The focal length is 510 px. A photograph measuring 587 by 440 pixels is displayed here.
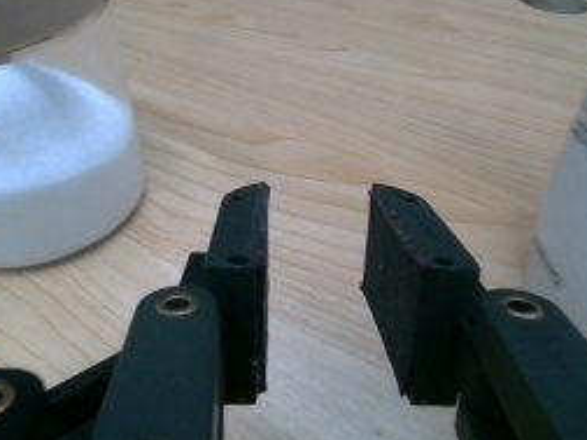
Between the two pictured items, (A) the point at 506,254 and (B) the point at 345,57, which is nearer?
(A) the point at 506,254

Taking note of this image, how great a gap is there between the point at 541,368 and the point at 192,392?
40mm

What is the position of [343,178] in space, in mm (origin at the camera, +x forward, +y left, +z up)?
(207, -20, 17)

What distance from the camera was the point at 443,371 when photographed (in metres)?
0.079

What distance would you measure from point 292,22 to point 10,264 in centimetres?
22.6

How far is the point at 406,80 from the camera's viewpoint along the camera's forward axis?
0.267 metres

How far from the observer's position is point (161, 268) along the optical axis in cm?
17.0

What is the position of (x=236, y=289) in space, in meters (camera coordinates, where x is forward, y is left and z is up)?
(0.074, 0.008, -0.010)

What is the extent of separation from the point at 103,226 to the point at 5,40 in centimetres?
7.1

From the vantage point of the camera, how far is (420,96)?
0.255 m

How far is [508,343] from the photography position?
0.063 metres

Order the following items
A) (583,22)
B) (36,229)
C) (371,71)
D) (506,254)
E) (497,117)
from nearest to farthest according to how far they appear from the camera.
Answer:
(36,229) → (506,254) → (497,117) → (371,71) → (583,22)

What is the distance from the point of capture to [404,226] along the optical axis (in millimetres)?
87

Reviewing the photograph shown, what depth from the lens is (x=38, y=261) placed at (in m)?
0.165

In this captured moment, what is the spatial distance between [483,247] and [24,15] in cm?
15.8

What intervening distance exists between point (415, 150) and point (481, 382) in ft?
0.533

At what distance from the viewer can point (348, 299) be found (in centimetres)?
16.4

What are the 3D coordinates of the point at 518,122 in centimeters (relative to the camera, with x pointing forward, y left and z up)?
(24.2, -10.6, 4.6)

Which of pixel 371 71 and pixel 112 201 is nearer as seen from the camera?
pixel 112 201

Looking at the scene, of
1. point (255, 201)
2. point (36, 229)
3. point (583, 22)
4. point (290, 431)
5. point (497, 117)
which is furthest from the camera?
point (583, 22)

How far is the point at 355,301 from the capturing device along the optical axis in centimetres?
16.3

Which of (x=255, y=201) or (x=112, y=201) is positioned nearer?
(x=255, y=201)

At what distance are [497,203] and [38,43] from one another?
0.547ft
